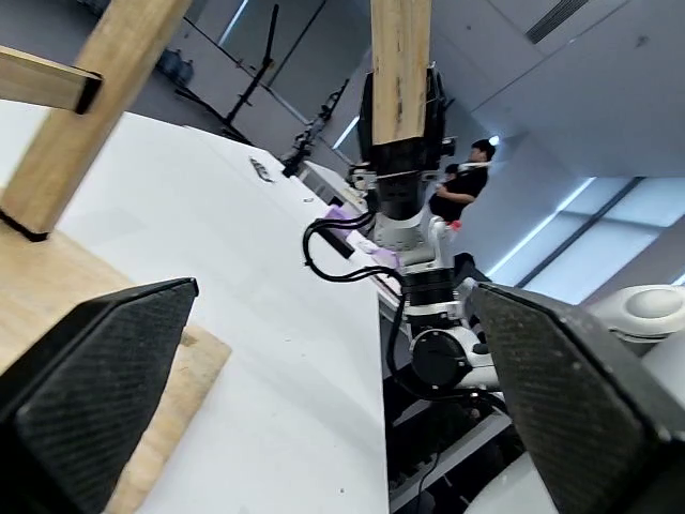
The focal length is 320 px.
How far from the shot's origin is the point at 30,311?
0.209 m

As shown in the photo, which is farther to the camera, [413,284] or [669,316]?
[413,284]

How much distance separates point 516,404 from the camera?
0.236ft

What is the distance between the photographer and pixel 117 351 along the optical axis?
0.210 ft

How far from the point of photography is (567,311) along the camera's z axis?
65 mm

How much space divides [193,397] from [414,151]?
11.07 inches

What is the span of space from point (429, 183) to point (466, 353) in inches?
7.47

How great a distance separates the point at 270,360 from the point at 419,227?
0.221 meters

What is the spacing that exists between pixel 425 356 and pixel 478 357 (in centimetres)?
5.7

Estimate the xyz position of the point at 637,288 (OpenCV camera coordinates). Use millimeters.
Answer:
(278, 14, 306)

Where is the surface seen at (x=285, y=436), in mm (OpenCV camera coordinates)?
(-53, 149, 298)

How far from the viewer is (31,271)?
23.4 centimetres

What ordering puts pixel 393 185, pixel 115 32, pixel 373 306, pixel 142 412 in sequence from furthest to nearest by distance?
pixel 373 306 > pixel 393 185 > pixel 115 32 > pixel 142 412

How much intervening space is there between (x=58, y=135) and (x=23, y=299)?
116 millimetres

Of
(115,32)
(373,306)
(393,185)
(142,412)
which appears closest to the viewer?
(142,412)

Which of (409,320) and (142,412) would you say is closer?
(142,412)

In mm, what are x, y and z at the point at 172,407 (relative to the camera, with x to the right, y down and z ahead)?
(-124, 97, 237)

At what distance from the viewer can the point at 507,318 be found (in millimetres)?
78

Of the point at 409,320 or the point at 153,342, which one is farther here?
the point at 409,320

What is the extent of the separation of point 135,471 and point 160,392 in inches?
6.28

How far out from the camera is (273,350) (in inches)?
14.99

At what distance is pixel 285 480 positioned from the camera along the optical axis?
265 mm

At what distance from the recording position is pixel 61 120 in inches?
8.83
